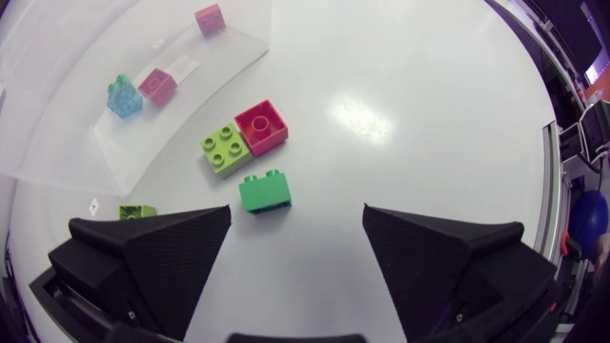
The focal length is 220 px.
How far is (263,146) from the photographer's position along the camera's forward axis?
16.6cm

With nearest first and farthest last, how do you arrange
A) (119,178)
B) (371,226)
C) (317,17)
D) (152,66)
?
1. (371,226)
2. (152,66)
3. (119,178)
4. (317,17)

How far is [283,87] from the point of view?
0.202 meters

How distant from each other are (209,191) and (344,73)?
0.563 ft

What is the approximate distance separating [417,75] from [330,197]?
0.176 meters

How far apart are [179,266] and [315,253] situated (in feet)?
0.378

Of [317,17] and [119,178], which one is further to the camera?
[317,17]

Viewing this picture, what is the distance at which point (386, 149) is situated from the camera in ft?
0.594

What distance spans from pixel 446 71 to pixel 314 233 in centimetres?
25.5

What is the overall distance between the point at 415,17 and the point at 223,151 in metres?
0.341

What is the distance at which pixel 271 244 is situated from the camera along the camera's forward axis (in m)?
0.155

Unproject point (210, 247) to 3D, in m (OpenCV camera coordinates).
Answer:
(-0.037, 0.039, 0.081)

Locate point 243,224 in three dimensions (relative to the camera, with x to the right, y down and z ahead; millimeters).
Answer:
(-41, 54, 160)

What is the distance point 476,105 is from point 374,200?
19.9 cm

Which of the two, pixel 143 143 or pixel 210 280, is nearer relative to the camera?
pixel 210 280

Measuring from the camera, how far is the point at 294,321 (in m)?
0.134

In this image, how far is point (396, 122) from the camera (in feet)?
0.622

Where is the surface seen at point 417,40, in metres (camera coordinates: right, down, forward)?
(0.169, -0.159, 0.234)

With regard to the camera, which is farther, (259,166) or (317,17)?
(317,17)

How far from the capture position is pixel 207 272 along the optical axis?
0.077m

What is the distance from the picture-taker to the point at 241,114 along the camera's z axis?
0.166 metres

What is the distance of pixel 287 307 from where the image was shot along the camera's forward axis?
138 mm

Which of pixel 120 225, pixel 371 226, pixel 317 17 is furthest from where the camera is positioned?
pixel 317 17
